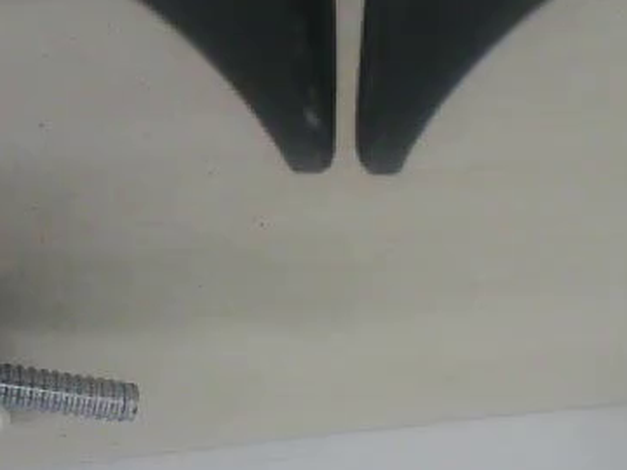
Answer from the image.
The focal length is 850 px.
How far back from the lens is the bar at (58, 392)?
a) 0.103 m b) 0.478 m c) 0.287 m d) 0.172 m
b) 0.478 m
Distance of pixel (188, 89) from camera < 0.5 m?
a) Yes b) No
a) Yes
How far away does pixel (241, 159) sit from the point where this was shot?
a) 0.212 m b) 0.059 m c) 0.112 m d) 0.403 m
d) 0.403 m
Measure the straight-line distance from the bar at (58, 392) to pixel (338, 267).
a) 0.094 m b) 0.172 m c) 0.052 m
b) 0.172 m
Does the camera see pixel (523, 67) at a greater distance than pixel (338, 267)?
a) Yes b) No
b) No
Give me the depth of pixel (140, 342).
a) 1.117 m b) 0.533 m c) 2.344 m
b) 0.533 m
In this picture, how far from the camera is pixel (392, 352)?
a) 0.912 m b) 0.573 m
b) 0.573 m
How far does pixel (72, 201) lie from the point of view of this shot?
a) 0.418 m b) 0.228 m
a) 0.418 m
